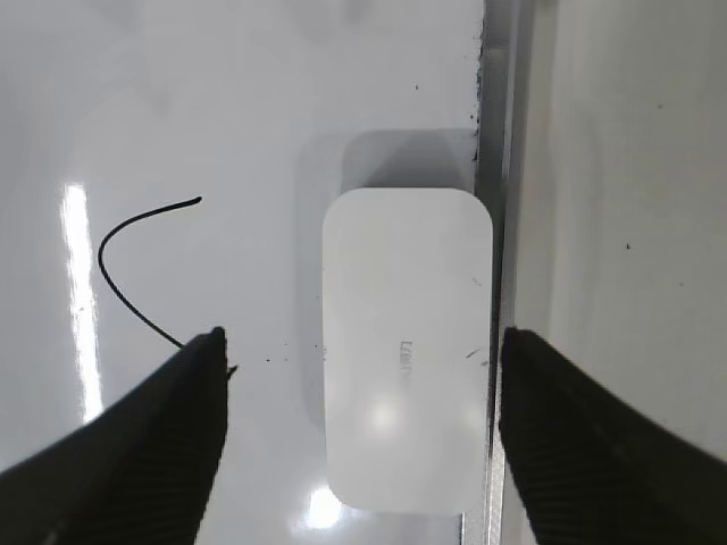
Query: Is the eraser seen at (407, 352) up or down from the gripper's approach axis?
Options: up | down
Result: down
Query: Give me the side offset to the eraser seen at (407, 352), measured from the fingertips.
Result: 1.8 centimeters to the right
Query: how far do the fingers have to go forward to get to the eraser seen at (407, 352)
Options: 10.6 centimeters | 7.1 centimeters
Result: 7.1 centimeters
